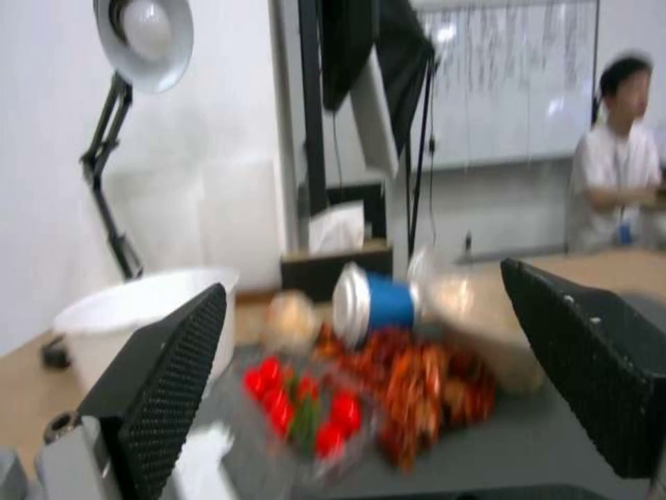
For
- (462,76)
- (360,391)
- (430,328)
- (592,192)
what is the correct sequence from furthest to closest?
(462,76)
(592,192)
(430,328)
(360,391)

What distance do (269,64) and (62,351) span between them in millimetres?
545

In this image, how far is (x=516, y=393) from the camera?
14.65 inches

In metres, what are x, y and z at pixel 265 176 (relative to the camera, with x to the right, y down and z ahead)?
(-0.145, -0.123, 0.701)

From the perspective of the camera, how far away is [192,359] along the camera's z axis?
0.316ft

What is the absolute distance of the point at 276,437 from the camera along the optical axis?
294 millimetres

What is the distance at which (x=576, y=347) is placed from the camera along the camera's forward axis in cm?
8.5

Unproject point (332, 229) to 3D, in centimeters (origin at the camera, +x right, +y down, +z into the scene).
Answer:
(-0.6, -4.2, 72.5)

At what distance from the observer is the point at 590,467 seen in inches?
10.90

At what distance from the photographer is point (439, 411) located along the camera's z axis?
31.7 centimetres

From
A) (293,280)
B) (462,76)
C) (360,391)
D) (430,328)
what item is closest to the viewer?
(360,391)

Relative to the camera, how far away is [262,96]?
72.8 cm

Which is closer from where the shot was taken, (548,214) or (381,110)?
(381,110)

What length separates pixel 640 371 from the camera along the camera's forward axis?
0.068 meters

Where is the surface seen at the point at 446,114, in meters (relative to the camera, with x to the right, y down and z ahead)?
(0.829, -0.793, 2.527)

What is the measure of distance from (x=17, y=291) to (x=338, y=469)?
848mm

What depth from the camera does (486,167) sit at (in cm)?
266.5

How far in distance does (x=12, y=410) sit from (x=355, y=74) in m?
0.875

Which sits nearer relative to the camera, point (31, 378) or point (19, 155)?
point (31, 378)

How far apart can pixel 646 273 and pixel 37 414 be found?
40.72 inches

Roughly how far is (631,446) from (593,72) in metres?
3.329

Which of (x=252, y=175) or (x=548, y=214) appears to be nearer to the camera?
(x=252, y=175)

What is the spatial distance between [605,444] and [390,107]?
1285 mm
